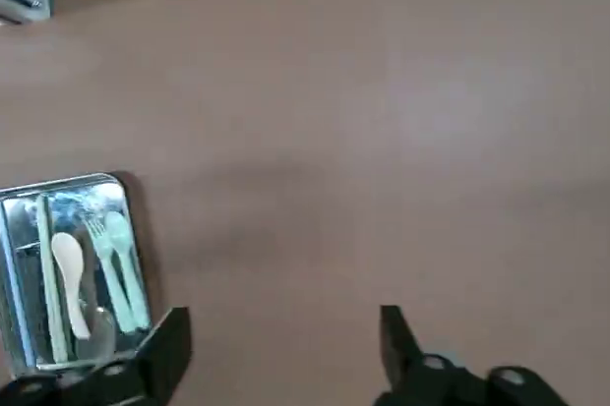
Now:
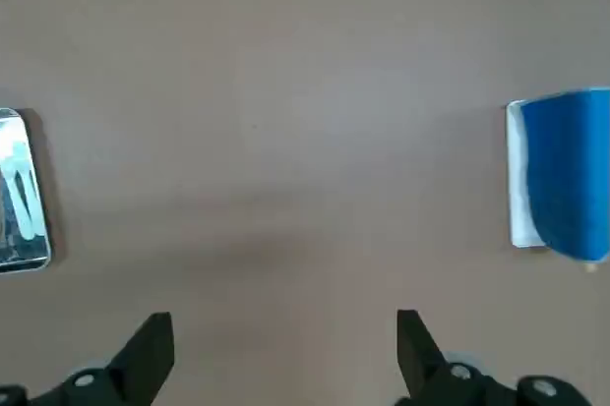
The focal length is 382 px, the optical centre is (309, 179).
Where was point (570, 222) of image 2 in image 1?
out of view
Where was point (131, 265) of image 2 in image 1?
[251, 362]
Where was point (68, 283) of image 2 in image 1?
hidden
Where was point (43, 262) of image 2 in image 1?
hidden
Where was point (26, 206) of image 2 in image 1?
[125, 293]
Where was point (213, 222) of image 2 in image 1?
[355, 309]
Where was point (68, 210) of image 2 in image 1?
[174, 295]
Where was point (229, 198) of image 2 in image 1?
[376, 278]
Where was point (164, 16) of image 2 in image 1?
[291, 50]
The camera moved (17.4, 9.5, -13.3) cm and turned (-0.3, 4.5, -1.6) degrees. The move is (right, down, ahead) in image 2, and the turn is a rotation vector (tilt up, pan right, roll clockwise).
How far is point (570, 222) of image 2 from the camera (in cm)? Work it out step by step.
Match in image 1: out of view, so can't triangulate
Depth by eye ≈ 52.2 cm
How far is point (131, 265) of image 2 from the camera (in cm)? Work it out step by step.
Match in image 1: (251, 362)
Lens distortion: small
Corrected for the turn = (251, 362) rotated by (0.3, -4.5, 1.6) degrees = (215, 360)
Disparity in y = 360 − 265 = 95 px
Pixels from centre = 360 − 179 = 181 px
Depth = (focal length × move down − pixels from centre × move ahead) ÷ disparity = (382 × 9.5 − 181 × (-13.3)) ÷ 95 = (3629 − (-2407.3)) ÷ 95 = 6036.3 ÷ 95 = 63.5 cm
